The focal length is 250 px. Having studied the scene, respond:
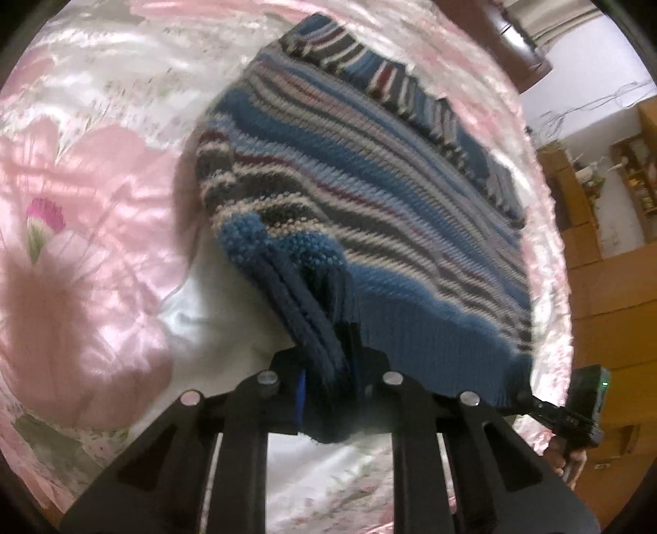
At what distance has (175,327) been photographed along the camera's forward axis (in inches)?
4.11

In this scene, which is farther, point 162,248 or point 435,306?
point 435,306

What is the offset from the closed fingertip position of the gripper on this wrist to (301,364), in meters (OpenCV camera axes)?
(-0.010, -0.001, -0.044)

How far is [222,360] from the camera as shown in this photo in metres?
0.114

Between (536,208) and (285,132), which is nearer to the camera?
(285,132)

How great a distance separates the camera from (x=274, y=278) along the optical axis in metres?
0.098

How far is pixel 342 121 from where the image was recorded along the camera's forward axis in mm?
201

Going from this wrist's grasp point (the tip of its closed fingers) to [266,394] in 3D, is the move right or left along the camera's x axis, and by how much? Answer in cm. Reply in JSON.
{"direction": "left", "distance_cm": 1.9}

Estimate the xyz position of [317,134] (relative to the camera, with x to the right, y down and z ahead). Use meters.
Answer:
(-0.010, -0.106, 0.177)

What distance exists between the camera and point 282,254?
0.341ft

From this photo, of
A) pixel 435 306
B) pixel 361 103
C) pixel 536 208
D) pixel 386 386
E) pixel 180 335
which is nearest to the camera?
pixel 386 386

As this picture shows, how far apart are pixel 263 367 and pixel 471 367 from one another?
209 millimetres

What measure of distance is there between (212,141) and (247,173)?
0.030 meters

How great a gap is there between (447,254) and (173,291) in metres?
0.237

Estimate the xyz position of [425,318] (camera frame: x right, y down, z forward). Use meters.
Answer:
(0.077, 0.040, 0.192)

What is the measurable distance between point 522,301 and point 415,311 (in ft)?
0.928

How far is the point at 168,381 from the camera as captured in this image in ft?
0.315

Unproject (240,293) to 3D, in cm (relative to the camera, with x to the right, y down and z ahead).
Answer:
(-4.7, 1.2, 12.7)

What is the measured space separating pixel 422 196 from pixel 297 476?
260 mm

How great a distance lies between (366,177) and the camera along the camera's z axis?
0.195m

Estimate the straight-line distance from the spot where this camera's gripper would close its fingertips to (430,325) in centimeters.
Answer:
10.6

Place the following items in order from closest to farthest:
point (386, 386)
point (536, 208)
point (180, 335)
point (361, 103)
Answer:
point (386, 386) < point (180, 335) < point (361, 103) < point (536, 208)

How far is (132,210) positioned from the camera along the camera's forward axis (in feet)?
0.324

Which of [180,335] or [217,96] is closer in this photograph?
[180,335]

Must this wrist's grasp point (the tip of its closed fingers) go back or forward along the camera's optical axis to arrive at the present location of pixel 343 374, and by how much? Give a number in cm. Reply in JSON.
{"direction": "back", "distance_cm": 4.1}

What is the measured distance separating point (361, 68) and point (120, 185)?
33.7 cm

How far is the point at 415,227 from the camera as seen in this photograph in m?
0.216
